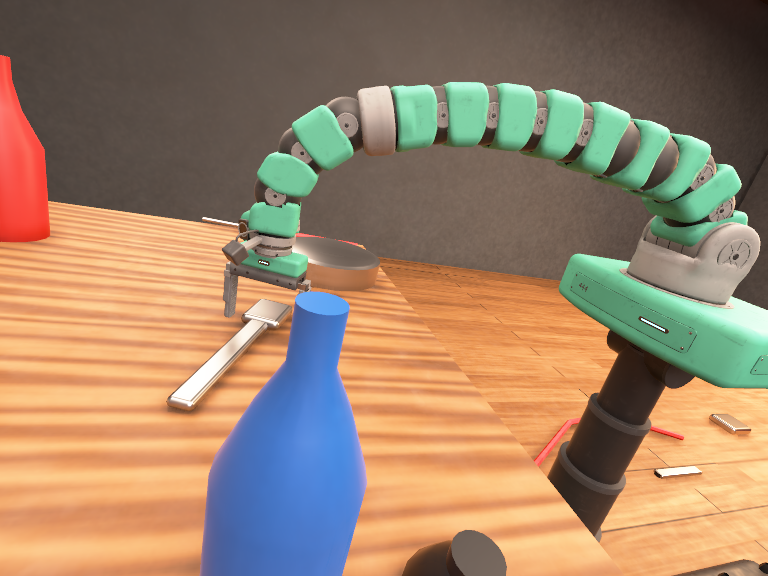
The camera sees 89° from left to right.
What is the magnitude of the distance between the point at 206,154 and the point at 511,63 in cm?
314.0

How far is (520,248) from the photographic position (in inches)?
194.99

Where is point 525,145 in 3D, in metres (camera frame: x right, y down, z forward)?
(0.212, -0.214, 0.589)

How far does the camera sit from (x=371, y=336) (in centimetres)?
75.7

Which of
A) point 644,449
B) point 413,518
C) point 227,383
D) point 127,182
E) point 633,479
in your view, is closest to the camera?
point 413,518

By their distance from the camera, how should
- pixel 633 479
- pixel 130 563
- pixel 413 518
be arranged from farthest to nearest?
pixel 633 479
pixel 413 518
pixel 130 563

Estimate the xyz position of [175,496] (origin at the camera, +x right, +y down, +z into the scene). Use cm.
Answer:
(-19.6, 19.6, 36.9)

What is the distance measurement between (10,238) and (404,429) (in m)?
0.87

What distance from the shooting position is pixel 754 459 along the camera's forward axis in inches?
88.66

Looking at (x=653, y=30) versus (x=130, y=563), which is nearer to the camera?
(x=130, y=563)

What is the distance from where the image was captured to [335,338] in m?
0.21

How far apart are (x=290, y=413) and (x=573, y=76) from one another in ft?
16.84

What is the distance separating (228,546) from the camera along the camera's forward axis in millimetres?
219

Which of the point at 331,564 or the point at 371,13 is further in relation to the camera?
the point at 371,13

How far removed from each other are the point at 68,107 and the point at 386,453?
4037 millimetres

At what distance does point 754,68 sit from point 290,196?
692.3 cm

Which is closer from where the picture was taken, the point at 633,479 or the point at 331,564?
the point at 331,564

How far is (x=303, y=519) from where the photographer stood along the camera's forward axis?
0.21 metres

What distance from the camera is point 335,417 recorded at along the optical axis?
0.729 ft

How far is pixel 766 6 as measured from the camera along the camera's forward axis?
15.062ft

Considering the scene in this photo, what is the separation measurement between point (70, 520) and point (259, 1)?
3.94 metres

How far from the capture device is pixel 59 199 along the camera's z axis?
132.97 inches

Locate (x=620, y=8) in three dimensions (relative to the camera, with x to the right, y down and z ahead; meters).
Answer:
(2.475, -2.925, 4.110)
